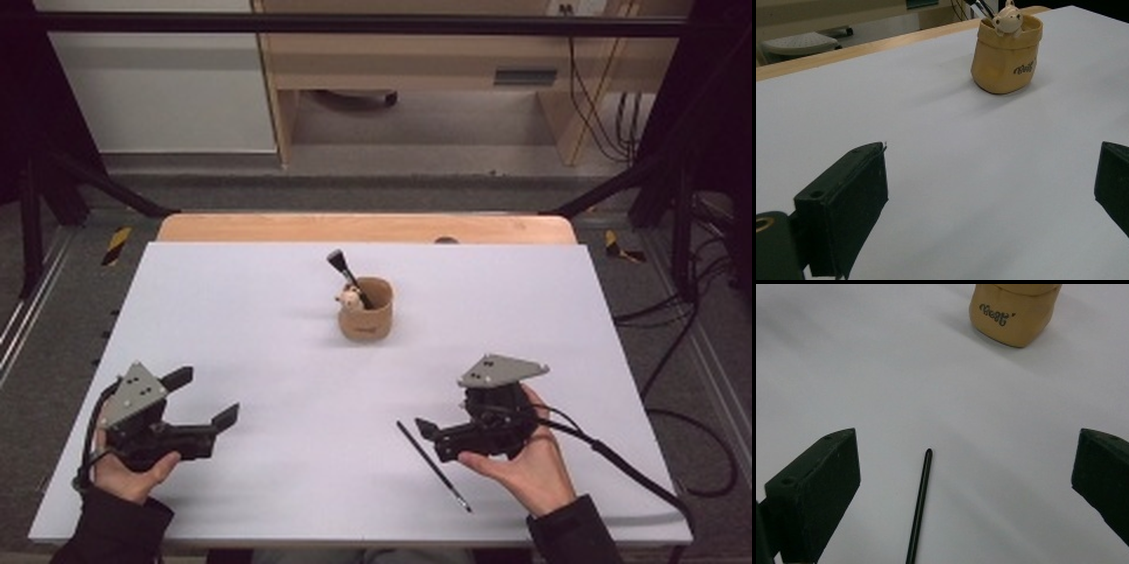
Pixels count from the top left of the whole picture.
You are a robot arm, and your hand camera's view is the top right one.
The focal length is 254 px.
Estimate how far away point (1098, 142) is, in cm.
26.3
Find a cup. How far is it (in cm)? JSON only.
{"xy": [1005, 55], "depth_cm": 29.0}
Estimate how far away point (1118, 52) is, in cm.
43.1
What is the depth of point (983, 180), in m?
0.224
